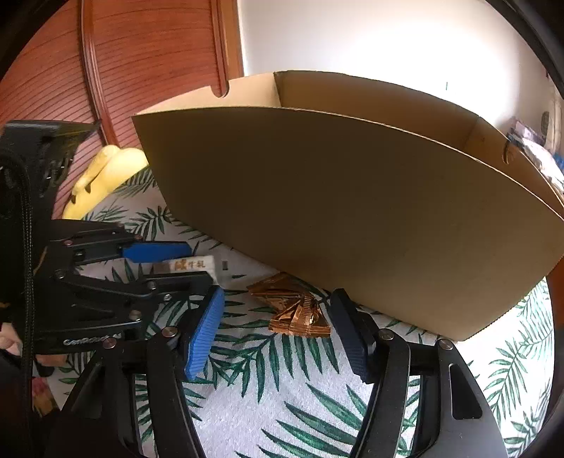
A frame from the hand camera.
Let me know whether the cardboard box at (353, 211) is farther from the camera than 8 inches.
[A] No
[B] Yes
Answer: [A] No
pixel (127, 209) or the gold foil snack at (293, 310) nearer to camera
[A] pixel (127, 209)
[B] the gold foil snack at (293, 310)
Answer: [B] the gold foil snack at (293, 310)
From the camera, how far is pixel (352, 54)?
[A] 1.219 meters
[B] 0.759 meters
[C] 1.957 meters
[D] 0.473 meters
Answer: [A] 1.219 meters
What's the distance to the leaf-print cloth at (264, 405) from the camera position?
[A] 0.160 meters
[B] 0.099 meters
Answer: [B] 0.099 meters
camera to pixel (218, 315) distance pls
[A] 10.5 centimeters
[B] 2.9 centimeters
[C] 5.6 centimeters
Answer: [A] 10.5 centimeters
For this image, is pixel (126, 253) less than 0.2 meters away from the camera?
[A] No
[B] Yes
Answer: [B] Yes
